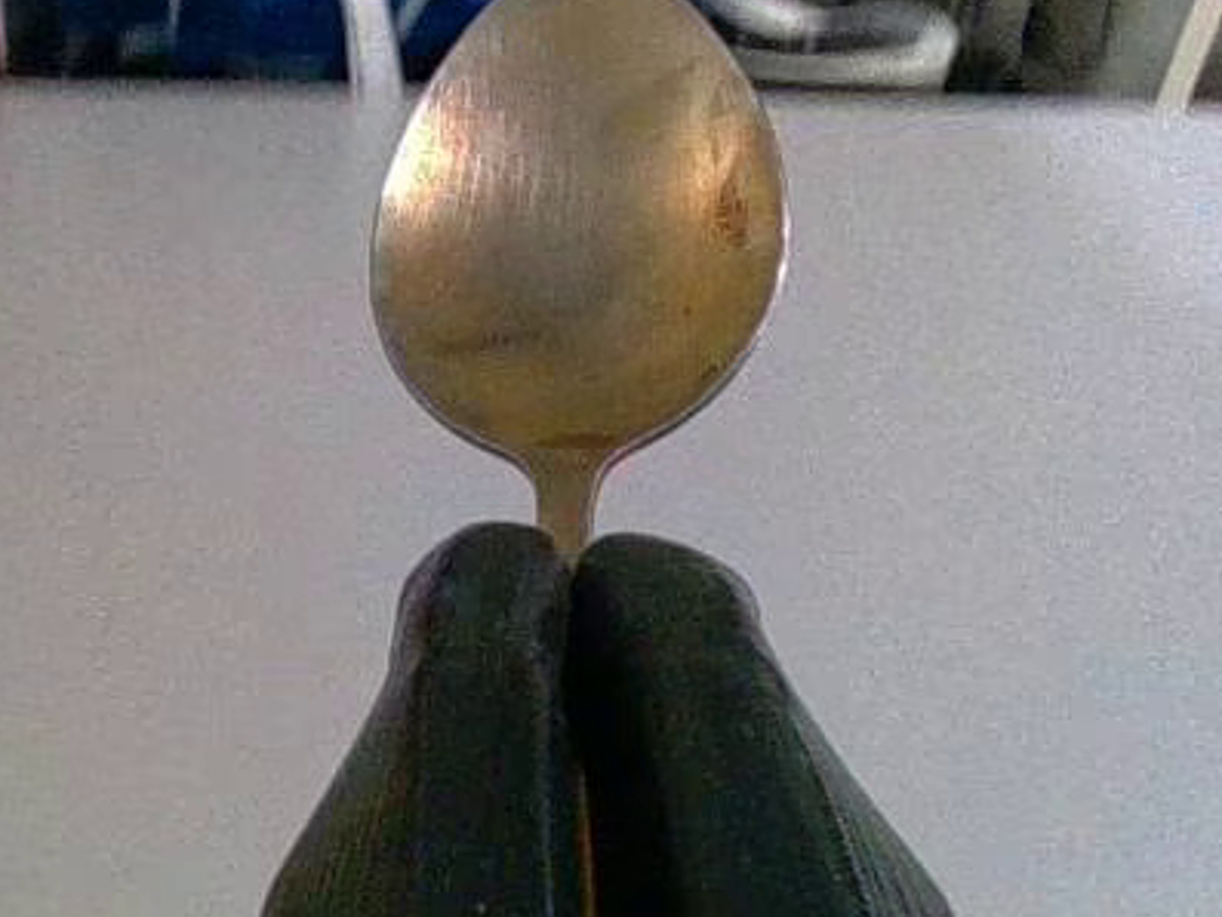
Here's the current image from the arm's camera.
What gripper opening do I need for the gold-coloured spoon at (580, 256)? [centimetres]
Roughly 4.6 cm.

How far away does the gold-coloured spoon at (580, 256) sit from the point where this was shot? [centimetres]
The camera is 13.1 cm from the gold-coloured spoon at (580, 256).

